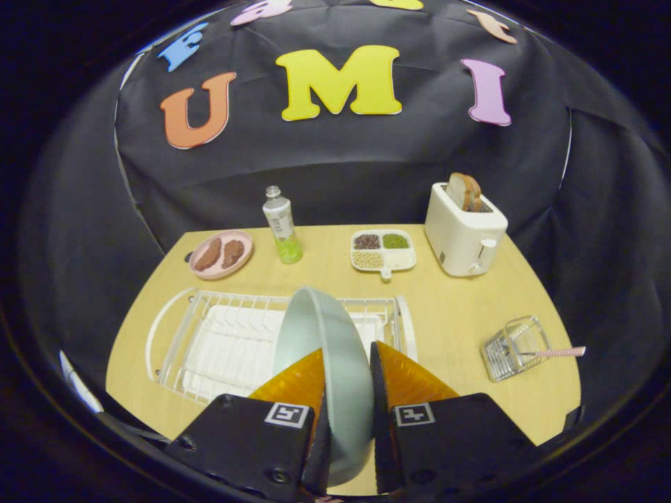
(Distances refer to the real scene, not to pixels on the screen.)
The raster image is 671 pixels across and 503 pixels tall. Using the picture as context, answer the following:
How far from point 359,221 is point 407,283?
1.182ft

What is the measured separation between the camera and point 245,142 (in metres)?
0.578

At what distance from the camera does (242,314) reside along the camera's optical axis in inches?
16.81

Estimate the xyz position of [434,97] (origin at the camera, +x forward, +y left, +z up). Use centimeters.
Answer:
(44.9, -26.7, 51.9)

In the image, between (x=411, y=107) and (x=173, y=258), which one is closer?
(x=411, y=107)

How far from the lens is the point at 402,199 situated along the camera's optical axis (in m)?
0.703

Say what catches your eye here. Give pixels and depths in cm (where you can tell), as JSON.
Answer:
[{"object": "white wire dish rack", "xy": [211, 338]}, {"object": "pale grey-green plate", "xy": [345, 373]}, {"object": "pink-handled spoon", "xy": [560, 353]}, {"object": "small wire basket", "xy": [516, 346]}, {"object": "table", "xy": [456, 315], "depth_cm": 39.1}]

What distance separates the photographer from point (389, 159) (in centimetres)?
61.2

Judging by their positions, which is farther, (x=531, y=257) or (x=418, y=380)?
(x=531, y=257)

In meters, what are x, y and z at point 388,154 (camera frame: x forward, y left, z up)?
(0.602, -0.150, 0.334)

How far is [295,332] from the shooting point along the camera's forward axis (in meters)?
0.206

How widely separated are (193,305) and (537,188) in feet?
3.982

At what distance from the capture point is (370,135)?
0.565m

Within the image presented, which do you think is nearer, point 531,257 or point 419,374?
point 419,374

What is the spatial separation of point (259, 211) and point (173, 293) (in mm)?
429

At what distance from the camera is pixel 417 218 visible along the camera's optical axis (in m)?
0.749

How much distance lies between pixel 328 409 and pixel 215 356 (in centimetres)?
39.4

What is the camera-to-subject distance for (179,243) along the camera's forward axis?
2.378 ft
